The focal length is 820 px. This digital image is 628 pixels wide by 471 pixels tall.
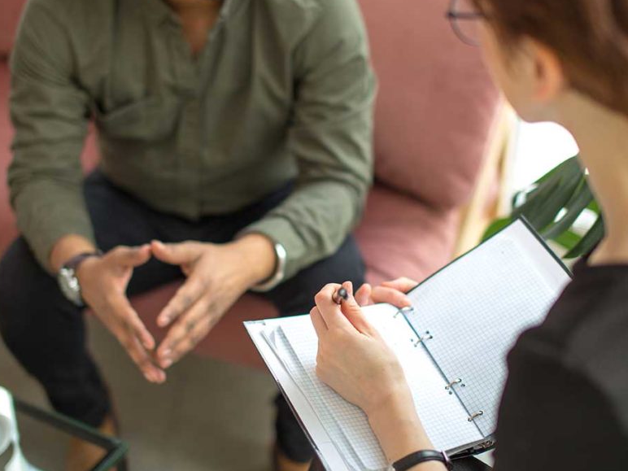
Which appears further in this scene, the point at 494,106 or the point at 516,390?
the point at 494,106

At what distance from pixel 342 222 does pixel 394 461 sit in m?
0.58

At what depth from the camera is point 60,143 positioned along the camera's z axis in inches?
54.0

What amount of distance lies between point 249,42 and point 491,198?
30.0 inches

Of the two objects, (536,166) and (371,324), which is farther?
(536,166)

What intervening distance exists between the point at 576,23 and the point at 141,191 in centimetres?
103

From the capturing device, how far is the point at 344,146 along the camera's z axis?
4.54 feet

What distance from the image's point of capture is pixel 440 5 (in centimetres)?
156

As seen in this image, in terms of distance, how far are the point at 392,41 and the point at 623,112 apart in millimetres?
987

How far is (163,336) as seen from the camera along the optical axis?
4.74 ft

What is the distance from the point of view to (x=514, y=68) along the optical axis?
27.1 inches

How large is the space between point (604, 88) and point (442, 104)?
3.10 ft

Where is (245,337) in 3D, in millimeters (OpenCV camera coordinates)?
(-118, 175, 1402)

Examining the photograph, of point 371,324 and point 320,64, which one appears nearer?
point 371,324

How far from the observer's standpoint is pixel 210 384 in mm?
1764

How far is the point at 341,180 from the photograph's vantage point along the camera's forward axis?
1386mm

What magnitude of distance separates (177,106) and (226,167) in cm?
13

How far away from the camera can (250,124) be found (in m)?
1.38

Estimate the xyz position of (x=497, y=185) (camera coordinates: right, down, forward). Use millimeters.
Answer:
(421, -114, 1891)

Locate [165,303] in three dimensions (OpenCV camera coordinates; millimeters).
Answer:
(-257, 118, 1414)

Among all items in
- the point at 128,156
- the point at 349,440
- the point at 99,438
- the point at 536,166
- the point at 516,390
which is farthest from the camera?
the point at 536,166

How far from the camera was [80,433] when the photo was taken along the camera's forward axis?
125 cm

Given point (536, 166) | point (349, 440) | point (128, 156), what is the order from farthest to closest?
point (536, 166) → point (128, 156) → point (349, 440)
